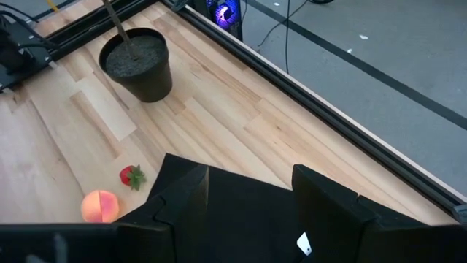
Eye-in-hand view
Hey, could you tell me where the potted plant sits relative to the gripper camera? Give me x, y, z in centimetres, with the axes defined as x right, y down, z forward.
[-17.6, -13.8, 42.3]
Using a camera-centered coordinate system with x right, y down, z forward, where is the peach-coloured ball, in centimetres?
[-19.2, 10.4, 34.2]
